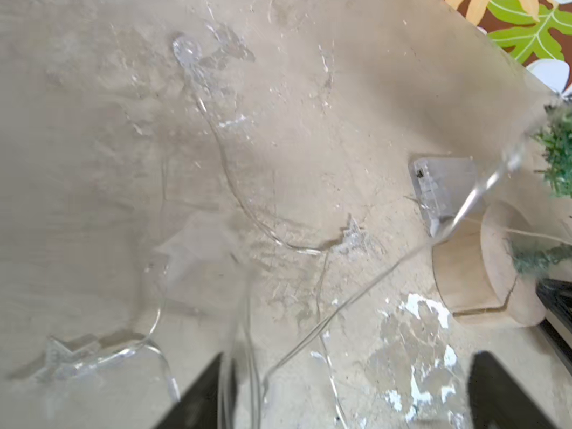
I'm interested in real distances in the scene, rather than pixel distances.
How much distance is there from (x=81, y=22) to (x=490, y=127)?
0.413 metres

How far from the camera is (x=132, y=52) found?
0.758ft

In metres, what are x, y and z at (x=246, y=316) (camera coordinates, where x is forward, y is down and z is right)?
(0.221, 0.053, -0.020)

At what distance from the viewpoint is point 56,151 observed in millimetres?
202

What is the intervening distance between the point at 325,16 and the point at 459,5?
28.0 cm

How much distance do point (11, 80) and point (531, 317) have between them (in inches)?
13.97

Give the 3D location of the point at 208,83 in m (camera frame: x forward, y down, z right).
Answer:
(0.249, -0.083, -0.050)

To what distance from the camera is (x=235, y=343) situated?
21.4cm

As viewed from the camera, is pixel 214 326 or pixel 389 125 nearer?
pixel 214 326

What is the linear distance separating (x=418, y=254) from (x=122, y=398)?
21.2 cm

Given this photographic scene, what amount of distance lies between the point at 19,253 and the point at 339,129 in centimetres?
20.5

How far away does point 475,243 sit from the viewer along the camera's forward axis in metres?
0.263

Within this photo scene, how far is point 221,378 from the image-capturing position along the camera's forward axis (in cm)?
9.2

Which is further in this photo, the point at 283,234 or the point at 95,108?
the point at 283,234

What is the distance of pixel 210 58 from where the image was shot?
0.834 feet

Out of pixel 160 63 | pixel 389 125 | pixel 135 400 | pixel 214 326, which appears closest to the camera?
pixel 135 400

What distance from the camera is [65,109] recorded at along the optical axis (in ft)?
0.683

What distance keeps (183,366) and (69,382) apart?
4.5 cm

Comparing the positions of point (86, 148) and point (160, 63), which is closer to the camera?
point (86, 148)

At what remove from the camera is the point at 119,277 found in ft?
0.656

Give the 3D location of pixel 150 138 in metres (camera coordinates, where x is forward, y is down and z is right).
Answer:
(0.223, -0.042, -0.075)

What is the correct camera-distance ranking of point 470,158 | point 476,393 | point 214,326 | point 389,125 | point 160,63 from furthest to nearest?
1. point 470,158
2. point 389,125
3. point 160,63
4. point 214,326
5. point 476,393

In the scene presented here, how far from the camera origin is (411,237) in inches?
11.56
